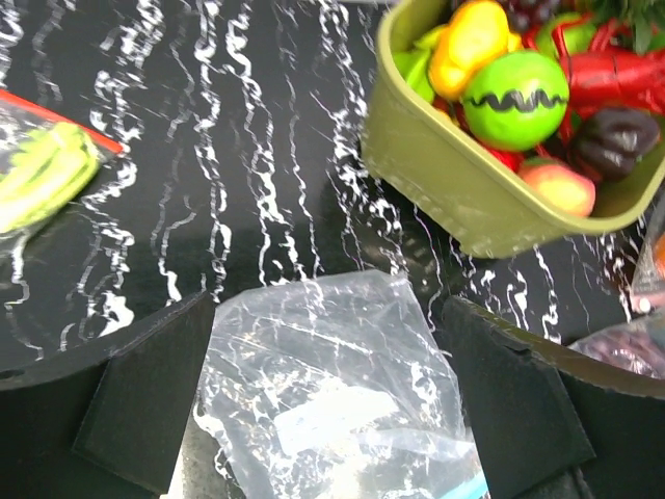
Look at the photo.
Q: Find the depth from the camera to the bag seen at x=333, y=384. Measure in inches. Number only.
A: 16.2
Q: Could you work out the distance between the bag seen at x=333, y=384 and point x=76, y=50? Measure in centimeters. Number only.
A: 47.9
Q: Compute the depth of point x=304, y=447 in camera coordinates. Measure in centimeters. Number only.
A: 38.8
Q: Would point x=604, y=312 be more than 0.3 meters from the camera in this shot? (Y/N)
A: Y.
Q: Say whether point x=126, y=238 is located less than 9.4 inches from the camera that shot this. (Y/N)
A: N.
